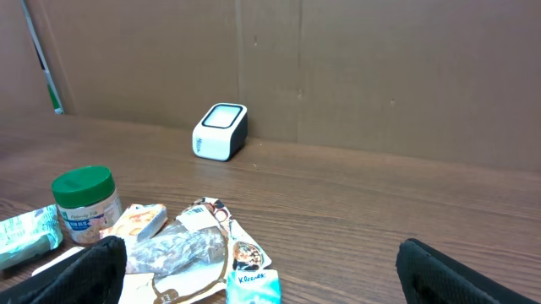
left or right to line up w/ the teal pack at (252, 285)?
A. left B. right
Answer: A
Measure how far the teal pack at (252, 285) sits above or below the gripper's centerline in the wrist view.
A. down 15.9 cm B. up 15.9 cm
Answer: A
Is the packet at (30, 233) leftward or rightward of the gripper?
A. right B. left
Answer: B
